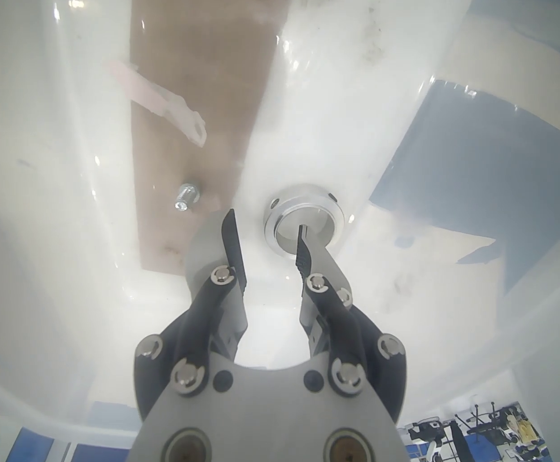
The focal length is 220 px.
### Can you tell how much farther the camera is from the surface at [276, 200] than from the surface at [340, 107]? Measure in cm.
2.8 centimetres.

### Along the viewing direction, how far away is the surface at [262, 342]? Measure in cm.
24.4 centimetres.

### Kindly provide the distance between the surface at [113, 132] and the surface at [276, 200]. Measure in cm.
9.7 centimetres.

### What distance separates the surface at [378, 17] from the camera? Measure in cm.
8.6 centimetres.

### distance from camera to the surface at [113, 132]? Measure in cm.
10.7 centimetres.

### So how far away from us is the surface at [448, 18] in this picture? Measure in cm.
8.6 centimetres.

